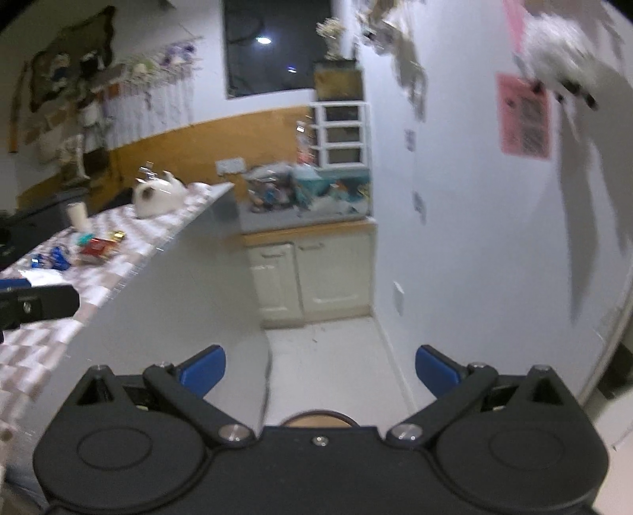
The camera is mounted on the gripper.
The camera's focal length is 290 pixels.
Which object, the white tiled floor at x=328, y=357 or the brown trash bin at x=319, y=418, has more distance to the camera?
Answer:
The white tiled floor.
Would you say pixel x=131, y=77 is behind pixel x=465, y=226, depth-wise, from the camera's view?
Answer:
Yes.
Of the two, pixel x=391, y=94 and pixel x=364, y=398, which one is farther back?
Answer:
Pixel x=364, y=398.
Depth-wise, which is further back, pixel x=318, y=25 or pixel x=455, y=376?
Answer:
Pixel x=318, y=25.
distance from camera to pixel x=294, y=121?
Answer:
1.545 m.
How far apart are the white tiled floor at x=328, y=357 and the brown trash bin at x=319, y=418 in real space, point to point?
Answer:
0.551 m.
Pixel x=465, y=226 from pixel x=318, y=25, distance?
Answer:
1.698 m.
